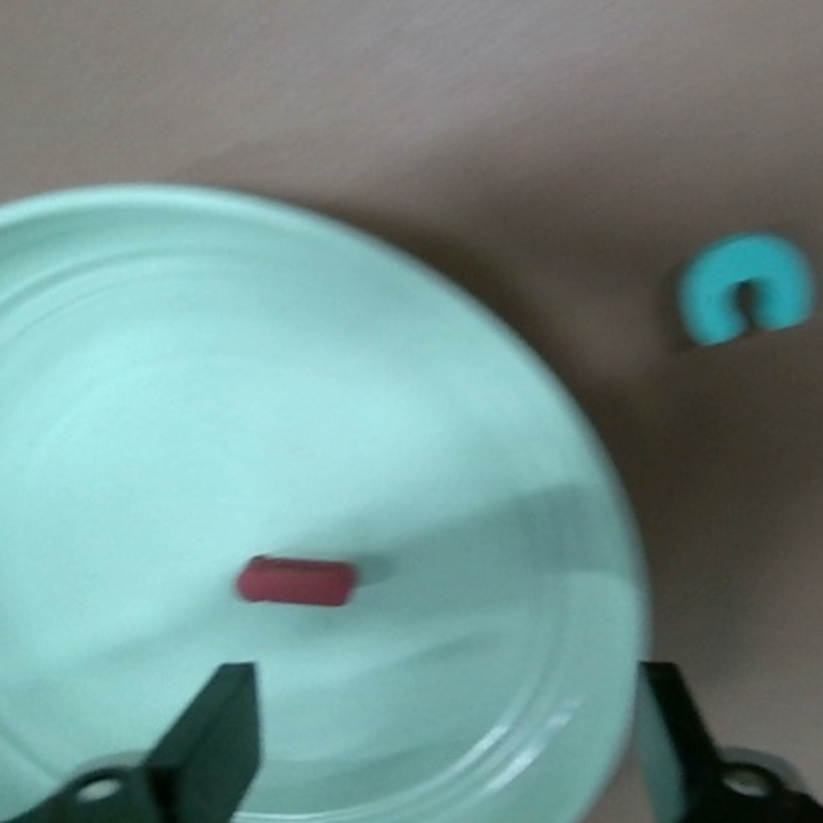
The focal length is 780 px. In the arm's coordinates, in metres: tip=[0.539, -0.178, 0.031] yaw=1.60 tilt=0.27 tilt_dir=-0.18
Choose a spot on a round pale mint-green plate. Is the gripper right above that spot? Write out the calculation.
Round pale mint-green plate: pixel (123, 392)
Spot straight below the gripper: (462, 605)
Gap right in the image ≈ -0.077 m
Gap up in the image ≈ 0.055 m
Image right, in the arm's axes = (cos(yaw), sin(yaw)) = (cos(1.60), sin(1.60)) = (-0.029, 1.000)
Image up, in the arm's axes = (-sin(yaw), cos(yaw)) = (-1.000, -0.029)
Move = gap right · image right + gap up · image up = -0.077 · (-0.029, 1.000) + 0.055 · (-1.000, -0.029) = (-0.053, -0.079) m
Target = tip + move = (0.539, -0.178) + (-0.053, -0.079) = (0.486, -0.257) m
Length of the move = √((-0.053)² + (-0.079)²) = 0.095 m
Lined up (within 0.02 m)? 0.095 ≥ 0.02, so no
